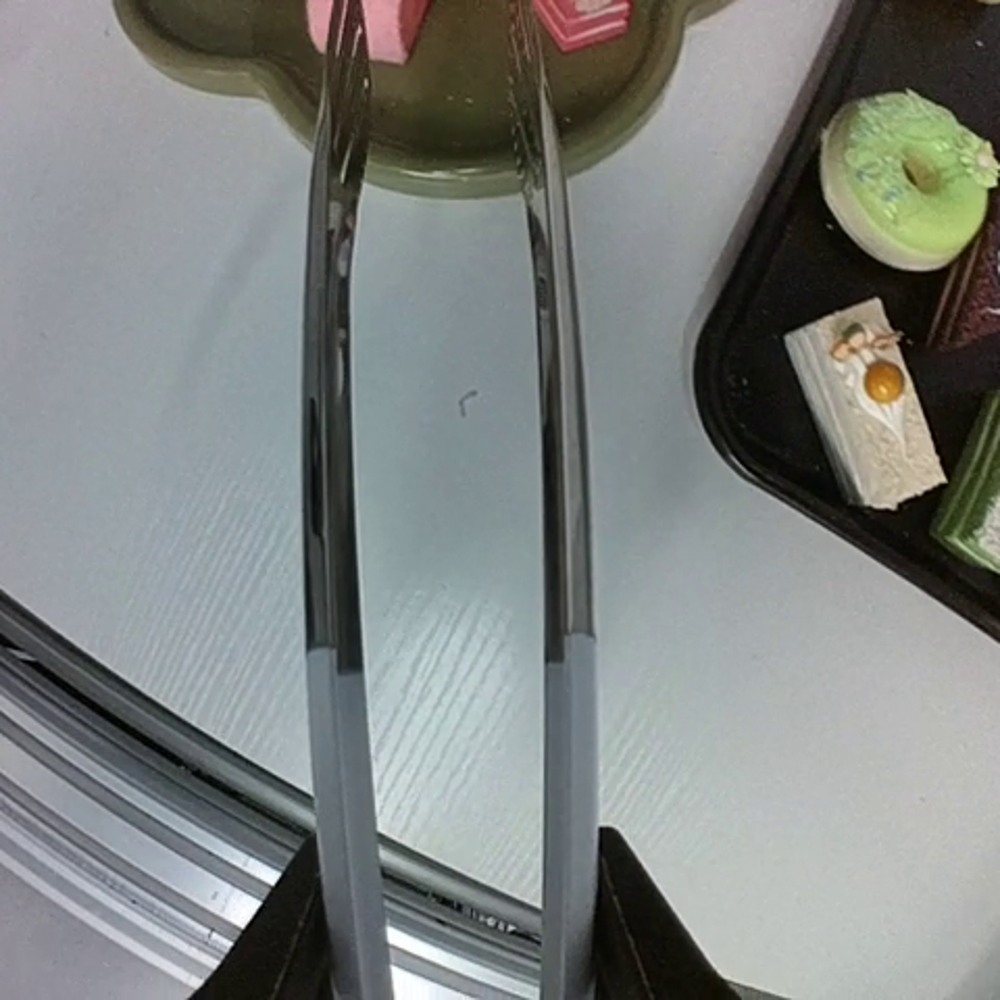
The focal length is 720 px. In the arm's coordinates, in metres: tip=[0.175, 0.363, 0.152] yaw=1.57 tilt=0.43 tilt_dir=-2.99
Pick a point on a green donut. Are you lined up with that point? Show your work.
Green donut: at (907, 176)
Going straight down, the gripper lands at: (493, 630)
Gap right in the picture ≈ 0.152 m
Gap up in the picture ≈ 0.161 m
Picture right, in the arm's axes = (cos(yaw), sin(yaw)) = (cos(1.57), sin(1.57)) = (0.001, 1.000)
Picture up, in the arm's axes = (-sin(yaw), cos(yaw)) = (-1.000, 0.001)
Move = gap right * picture right + gap up * picture up = 0.152 * (0.001, 1.000) + 0.161 * (-1.000, 0.001) = (-0.161, 0.152) m
Target = tip + move = (0.175, 0.363) + (-0.161, 0.152) = (0.014, 0.515) m
Distance to move = sqrt((-0.161)^2 + 0.152^2) = 0.221 m
Lined up (within 0.02 m)? 0.221 >= 0.02, so no
